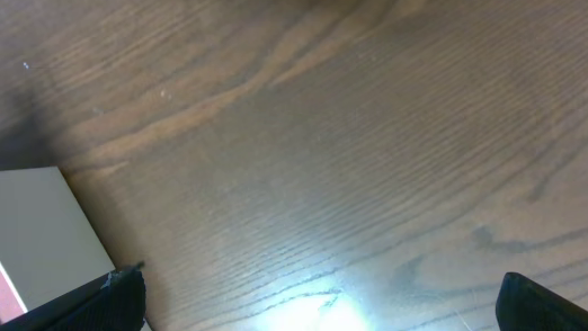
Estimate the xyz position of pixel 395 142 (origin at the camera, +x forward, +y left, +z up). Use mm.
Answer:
(294, -84, 19)

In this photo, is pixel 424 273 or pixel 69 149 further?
pixel 69 149

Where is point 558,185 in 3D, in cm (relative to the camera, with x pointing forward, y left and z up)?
(27.9, -21.3, -1.6)

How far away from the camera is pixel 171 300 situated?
1.070ft

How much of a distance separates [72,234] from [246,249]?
0.457 feet

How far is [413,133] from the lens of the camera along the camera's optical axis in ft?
0.96

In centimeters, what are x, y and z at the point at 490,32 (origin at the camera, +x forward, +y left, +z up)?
(28.0, -15.6, 10.6)

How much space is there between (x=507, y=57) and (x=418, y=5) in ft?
0.27

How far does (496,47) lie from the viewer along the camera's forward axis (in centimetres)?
28.0

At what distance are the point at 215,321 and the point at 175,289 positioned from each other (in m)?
0.04

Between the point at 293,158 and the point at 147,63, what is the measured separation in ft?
0.49

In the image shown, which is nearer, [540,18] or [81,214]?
[540,18]

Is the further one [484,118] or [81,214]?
[81,214]

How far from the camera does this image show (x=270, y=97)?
0.30 m

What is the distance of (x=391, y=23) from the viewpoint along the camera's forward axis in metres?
0.29

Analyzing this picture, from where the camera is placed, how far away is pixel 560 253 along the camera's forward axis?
282 millimetres

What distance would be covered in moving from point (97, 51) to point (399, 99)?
259mm

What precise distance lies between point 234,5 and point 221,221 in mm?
181

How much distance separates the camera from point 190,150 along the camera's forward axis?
0.32 m

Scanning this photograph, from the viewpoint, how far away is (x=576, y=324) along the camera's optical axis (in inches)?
2.52

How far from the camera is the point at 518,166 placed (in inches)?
11.12
